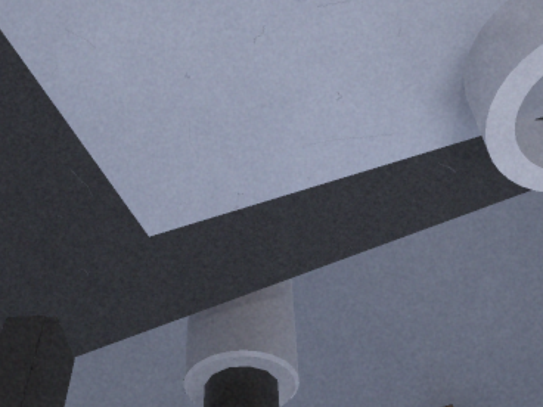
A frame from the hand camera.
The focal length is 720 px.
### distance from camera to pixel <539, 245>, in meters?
1.86 m

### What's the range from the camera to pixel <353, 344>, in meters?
2.12 m

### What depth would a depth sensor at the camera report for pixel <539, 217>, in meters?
1.79 m

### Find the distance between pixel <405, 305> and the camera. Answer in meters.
2.01 m

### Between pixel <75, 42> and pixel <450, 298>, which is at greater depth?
Pixel <450, 298>

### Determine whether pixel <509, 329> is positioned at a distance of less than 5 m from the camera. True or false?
True

